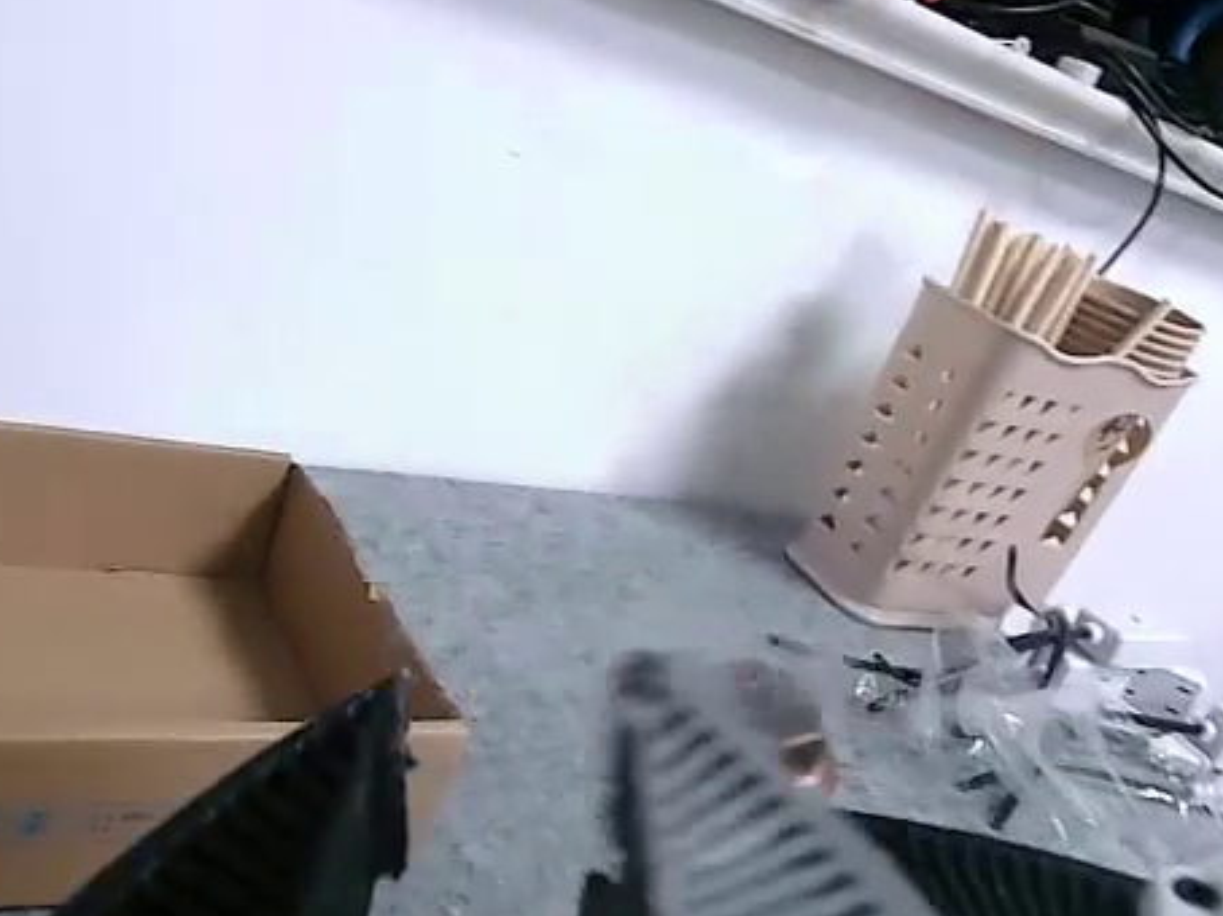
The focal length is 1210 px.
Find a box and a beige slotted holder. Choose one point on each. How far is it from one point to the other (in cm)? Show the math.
Box: at (47, 656), depth ≈ 36.9 cm
Beige slotted holder: at (1016, 451), depth ≈ 60.7 cm
Offset across the image ≈ 40.6 cm
Depth offset = 60.7 − 36.9 = 23.8 cm
Distance = √(offset across the image² + depth offset²) = √(40.6² + 23.8²) = 47.1 cm
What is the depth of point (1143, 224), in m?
0.72
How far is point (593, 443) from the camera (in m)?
0.63
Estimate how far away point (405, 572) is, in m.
0.49
